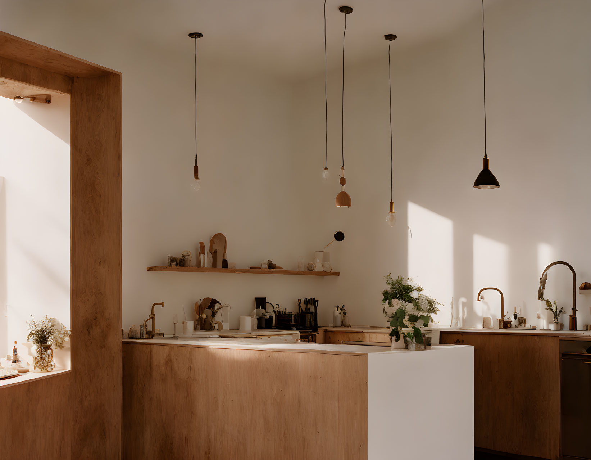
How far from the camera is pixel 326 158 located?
7324 mm

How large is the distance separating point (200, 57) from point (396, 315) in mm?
4070

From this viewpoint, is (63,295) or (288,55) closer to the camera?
(63,295)

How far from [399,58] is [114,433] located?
5.36 meters

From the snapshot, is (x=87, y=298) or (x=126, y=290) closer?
(x=87, y=298)

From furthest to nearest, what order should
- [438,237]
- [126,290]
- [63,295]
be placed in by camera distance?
[438,237], [126,290], [63,295]

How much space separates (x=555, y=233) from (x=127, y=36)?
189 inches

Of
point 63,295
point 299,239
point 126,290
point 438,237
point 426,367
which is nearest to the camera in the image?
point 426,367

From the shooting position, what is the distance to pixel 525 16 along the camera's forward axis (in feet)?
18.9

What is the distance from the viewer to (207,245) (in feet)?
20.1

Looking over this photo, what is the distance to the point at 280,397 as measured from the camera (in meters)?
3.63

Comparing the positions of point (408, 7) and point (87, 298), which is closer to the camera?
point (87, 298)

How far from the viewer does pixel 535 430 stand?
4.88m

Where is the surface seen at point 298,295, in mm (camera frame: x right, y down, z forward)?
(34, 874, 7098)

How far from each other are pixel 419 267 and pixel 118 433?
12.5 feet

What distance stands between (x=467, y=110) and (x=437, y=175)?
2.66 feet

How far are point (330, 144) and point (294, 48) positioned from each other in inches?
56.1

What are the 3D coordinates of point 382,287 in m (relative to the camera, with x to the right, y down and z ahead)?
(1.11, 0.73, 6.77)

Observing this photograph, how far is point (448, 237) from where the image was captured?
621 centimetres

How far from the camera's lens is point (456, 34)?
6.30m

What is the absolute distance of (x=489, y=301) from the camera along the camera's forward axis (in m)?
5.84

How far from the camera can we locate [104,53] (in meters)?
5.16

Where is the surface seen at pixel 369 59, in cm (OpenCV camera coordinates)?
(97, -223, 701)
